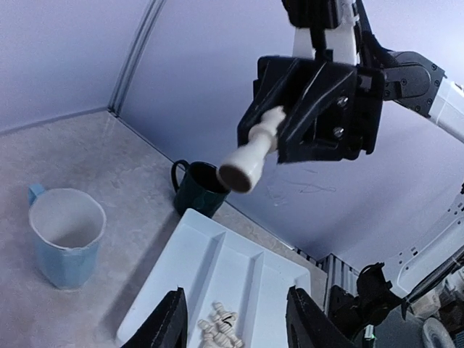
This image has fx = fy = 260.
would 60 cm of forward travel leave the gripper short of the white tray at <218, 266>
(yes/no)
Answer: No
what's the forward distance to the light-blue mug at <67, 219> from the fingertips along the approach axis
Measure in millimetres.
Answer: That'd be 143 mm.
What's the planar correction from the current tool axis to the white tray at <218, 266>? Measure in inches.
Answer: In the gripper frame, pointing the fingers straight at the white tray at <218, 266> calls for a shift of 0.9 in to the left and 9.2 in down.
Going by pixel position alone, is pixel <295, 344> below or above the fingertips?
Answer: In the photo, pixel <295, 344> is below the fingertips.
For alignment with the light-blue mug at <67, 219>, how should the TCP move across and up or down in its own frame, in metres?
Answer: It's 0.193 m to the left and 0.071 m down.
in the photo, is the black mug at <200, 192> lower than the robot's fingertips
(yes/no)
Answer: No.
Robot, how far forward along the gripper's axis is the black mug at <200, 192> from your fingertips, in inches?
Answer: That'd be 12.3 in.
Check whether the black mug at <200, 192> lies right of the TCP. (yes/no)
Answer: No
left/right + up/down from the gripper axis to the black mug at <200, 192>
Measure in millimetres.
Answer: The in-plane displacement from the gripper axis to the black mug at <200, 192> amounts to 54 mm to the left and 131 mm down.
